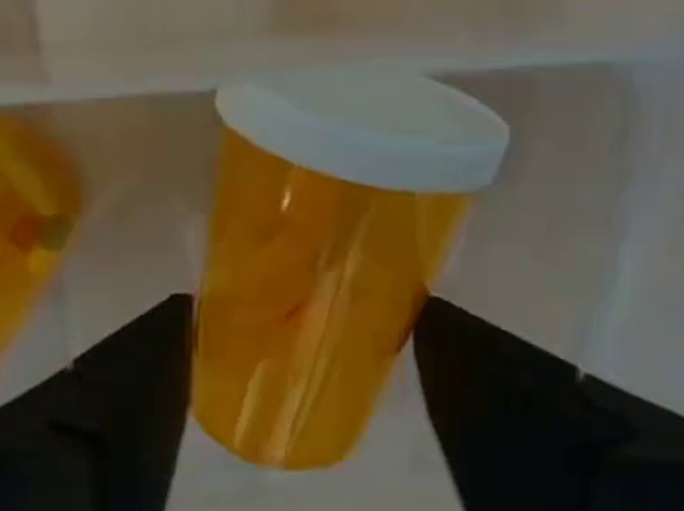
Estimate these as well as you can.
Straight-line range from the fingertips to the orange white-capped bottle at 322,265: 2.5 centimetres.
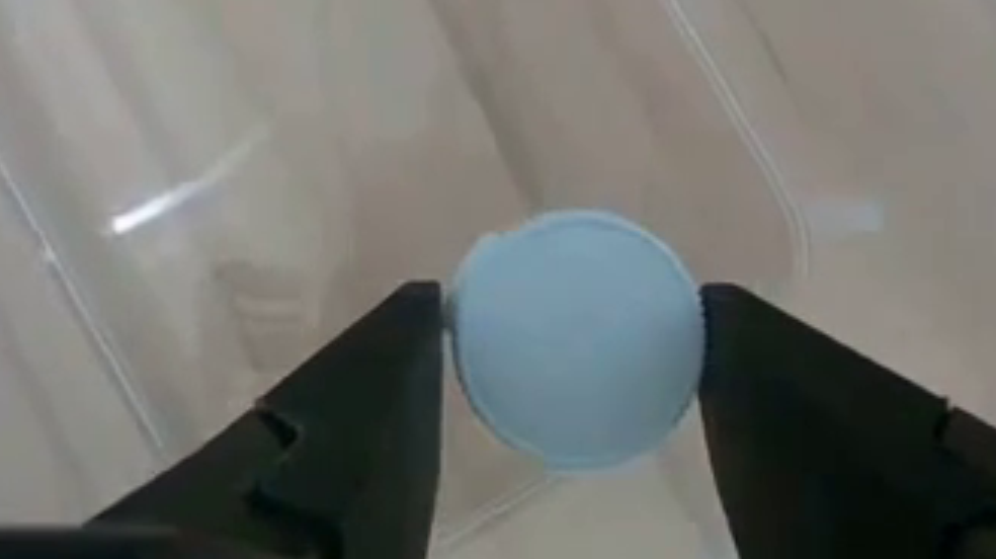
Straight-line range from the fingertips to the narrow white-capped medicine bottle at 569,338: 1.1 centimetres.
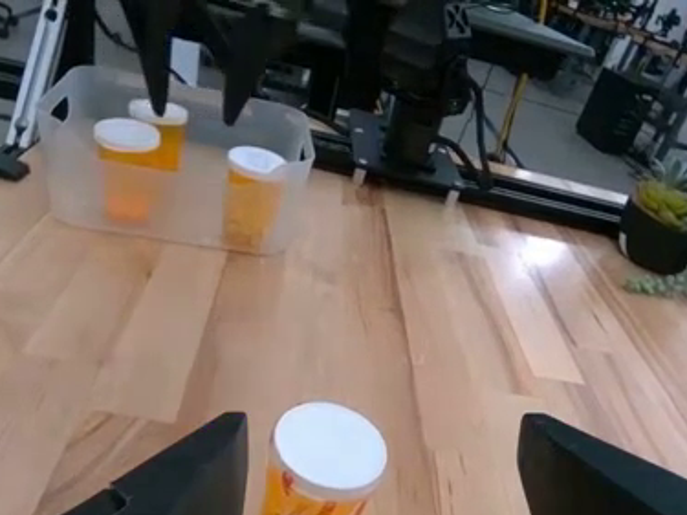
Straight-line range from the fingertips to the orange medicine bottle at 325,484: 11.5 centimetres.
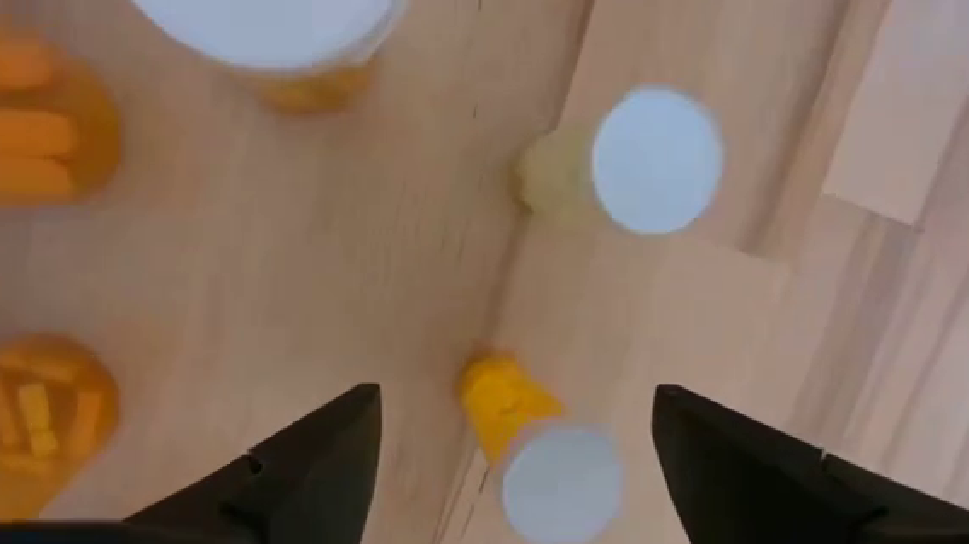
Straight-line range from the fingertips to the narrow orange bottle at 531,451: 0.9 centimetres.
